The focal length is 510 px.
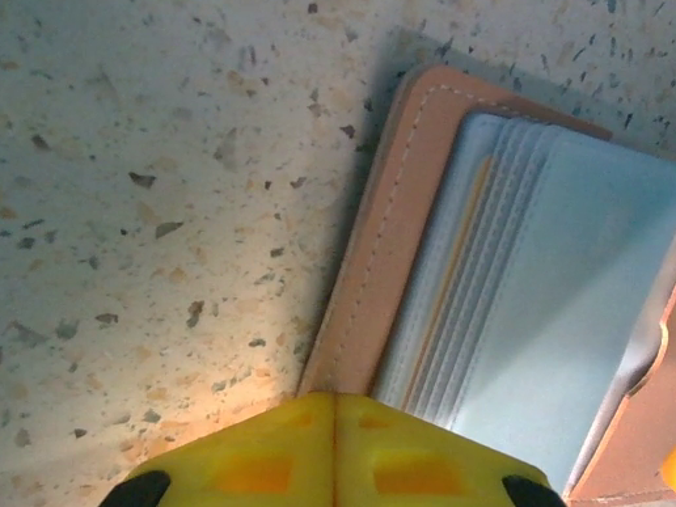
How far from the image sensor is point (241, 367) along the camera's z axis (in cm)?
8.4

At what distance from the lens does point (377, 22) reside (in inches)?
2.87

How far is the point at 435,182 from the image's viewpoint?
0.082 meters

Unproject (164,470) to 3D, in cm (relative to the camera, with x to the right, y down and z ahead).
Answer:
(-2.2, 2.7, 6.4)

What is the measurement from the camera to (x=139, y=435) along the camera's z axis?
7.8 centimetres

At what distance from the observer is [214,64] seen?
0.206 feet

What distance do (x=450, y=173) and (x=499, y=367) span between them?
1.65 inches

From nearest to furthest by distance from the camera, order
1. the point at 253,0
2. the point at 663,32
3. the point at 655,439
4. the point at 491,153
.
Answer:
the point at 253,0 → the point at 491,153 → the point at 663,32 → the point at 655,439

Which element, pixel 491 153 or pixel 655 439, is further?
pixel 655 439

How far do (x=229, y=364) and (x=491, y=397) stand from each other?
5.4cm

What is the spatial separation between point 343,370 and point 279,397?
13 millimetres

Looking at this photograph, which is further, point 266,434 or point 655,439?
point 655,439

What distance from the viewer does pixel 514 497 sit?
6.0 cm

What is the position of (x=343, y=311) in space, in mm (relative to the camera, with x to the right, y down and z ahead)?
(1, 9, 85)

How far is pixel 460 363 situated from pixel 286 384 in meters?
0.032

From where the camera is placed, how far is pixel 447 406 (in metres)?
0.099

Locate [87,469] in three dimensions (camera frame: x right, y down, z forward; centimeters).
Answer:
(-3.7, 3.2, 7.6)

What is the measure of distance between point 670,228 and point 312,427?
88mm

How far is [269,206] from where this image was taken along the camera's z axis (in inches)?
2.95

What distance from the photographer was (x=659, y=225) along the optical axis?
108 millimetres

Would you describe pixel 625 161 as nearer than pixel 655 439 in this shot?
Yes

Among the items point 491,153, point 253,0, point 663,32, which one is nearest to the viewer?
point 253,0

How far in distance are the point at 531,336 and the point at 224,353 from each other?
0.060 meters
